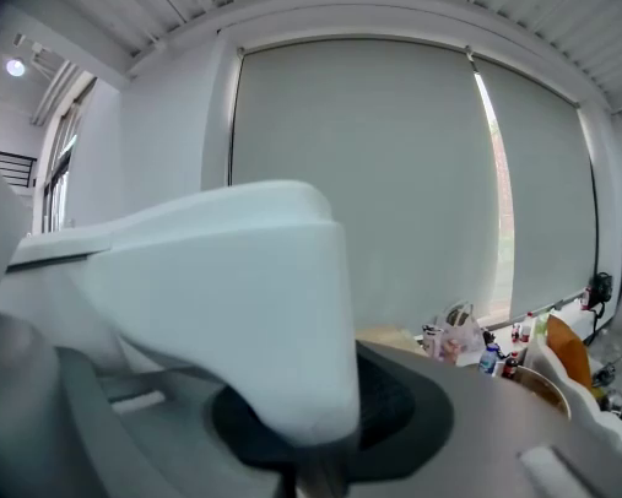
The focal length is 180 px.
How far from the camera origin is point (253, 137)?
1.009 m

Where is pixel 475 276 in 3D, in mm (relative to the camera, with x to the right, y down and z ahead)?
(1014, 177, 880)

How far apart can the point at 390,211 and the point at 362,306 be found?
0.554m

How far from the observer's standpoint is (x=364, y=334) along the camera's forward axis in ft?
2.251

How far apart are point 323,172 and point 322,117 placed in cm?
34.3

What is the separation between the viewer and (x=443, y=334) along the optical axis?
77.8 centimetres

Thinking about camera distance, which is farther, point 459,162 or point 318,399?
point 459,162

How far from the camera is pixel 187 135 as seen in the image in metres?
0.848

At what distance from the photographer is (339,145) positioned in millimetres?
936

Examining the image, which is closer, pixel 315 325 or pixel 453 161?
pixel 315 325

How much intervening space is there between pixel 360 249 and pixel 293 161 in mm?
615

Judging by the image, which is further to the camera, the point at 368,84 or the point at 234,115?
the point at 234,115

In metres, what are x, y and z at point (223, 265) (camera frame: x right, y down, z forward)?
(-0.030, 0.006, 0.063)

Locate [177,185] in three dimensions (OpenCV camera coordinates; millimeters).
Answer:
(-722, -331, 874)

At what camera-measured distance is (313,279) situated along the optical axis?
61 millimetres

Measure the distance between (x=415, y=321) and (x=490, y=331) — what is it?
60.1cm

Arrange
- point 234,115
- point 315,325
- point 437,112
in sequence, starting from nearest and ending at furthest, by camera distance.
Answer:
1. point 315,325
2. point 437,112
3. point 234,115

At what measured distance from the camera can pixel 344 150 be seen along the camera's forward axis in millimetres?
935

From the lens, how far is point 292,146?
97.8 cm

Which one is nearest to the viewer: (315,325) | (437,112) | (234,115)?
(315,325)

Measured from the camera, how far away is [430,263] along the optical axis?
36.19 inches

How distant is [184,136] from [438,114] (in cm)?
148.2

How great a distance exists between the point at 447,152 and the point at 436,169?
0.144 meters
